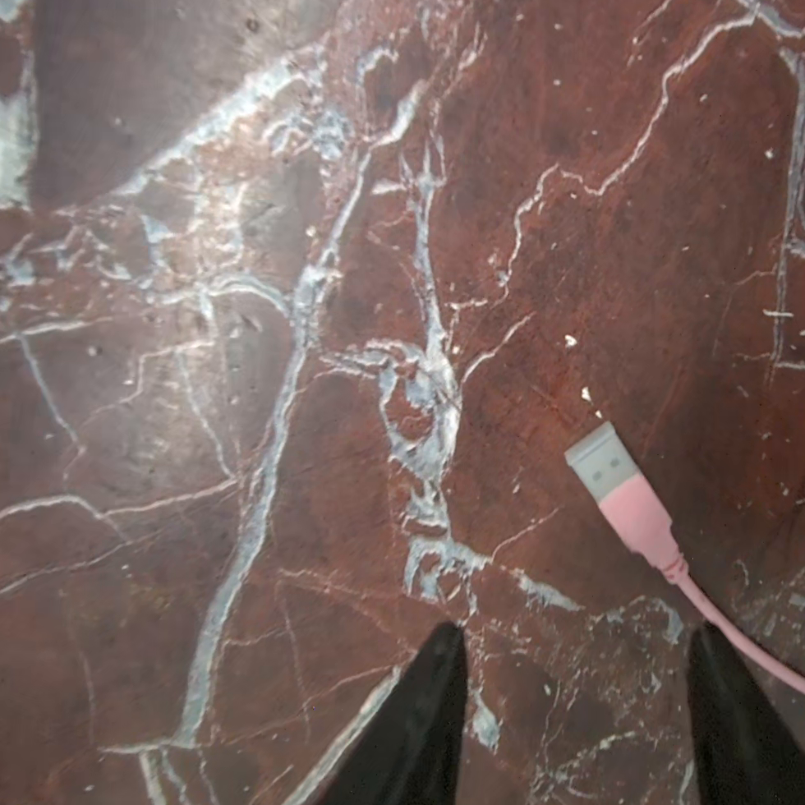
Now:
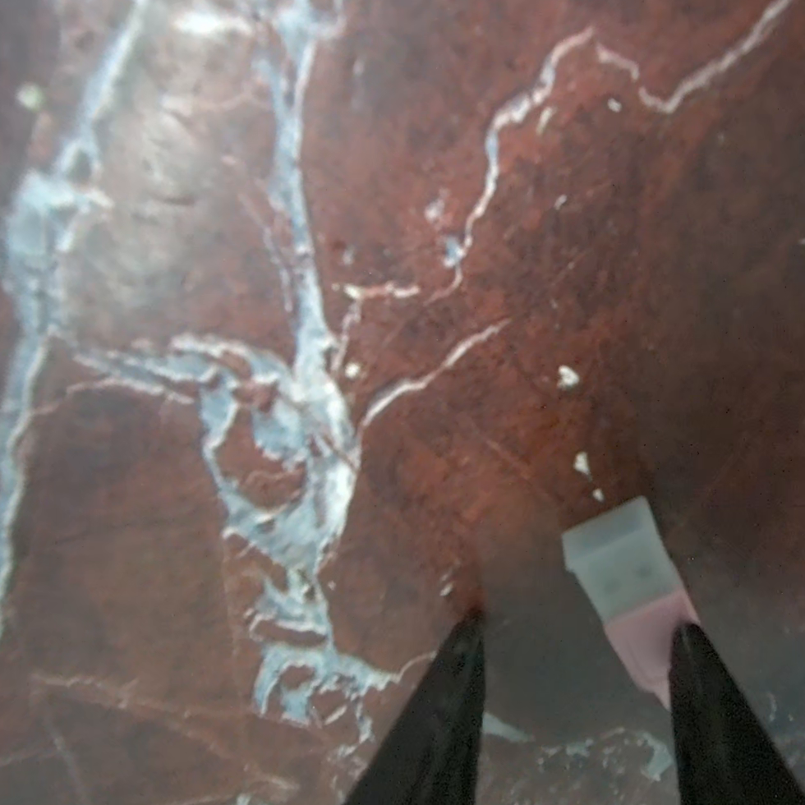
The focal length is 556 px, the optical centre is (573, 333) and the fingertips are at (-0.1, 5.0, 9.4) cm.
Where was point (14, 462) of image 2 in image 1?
[284, 423]
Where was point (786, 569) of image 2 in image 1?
[726, 458]
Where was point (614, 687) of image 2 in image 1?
[632, 560]
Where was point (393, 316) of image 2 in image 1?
[475, 317]
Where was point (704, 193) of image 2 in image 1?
[626, 231]
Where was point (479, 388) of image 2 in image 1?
[523, 353]
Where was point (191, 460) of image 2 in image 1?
[373, 413]
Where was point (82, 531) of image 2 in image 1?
[314, 464]
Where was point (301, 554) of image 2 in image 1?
[431, 470]
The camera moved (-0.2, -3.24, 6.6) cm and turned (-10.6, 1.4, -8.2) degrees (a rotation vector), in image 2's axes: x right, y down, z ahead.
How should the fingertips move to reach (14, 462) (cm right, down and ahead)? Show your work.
In image 1: (284, 423)
Lens distortion: small
Without the rotation = (284, 423) rotated by (10.6, -1.4, 8.2) degrees = (266, 277)
Disparity in x = 266 - 14 = 252 px
Pixels from centre = 266 - 573 = -307 px
Depth = (focal length × move right - pixels from centre × move ahead) / disparity = (556 × (-0.2) - (-307) × 6.6) / 252 = (-111.2 - (-2026.2)) / 252 = 1915 / 252 = 7.6 cm
Right of the camera = (x - centre x) × depth / focal length = (14 - 573) × 7.6 / 556 = -7.6 cm
Down from the camera = (y - centre y) × depth / focal length = (462 - 333) × 7.6 / 556 = 1.8 cm
Offset = (right, down, depth) - fingertips = (-7.6, 1.8, 7.6) - (-0.1, 5.0, 9.4) = (-7.5, -3.2, -1.8) cm
Between the fingers? no
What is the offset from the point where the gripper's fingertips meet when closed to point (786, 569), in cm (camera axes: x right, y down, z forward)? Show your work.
In image 1: (726, 458)
Lens distortion: small
Without the rotation = (726, 458) rotated by (10.6, -1.4, 8.2) degrees = (696, 372)
Disparity in y = 372 - 569 = -197 px
Pixels from centre = 372 - 333 = 39 px
Depth = (focal length × move down - pixels from centre × move ahead) / disparity = (556 × (-3.24) - 39 × 6.6) / (-197) = (-1801.44 - 257.4) / (-197) = -2058.84 / (-197) = 10.5 cm
Right of the camera ≈ 4.0 cm
Down from the camera ≈ 4.2 cm
Offset = (right, down, depth) - fingertips = (4.0, 4.2, 10.5) - (-0.1, 5.0, 9.4) = (4.1, -0.8, 1.1) cm
Between the fingers? maybe
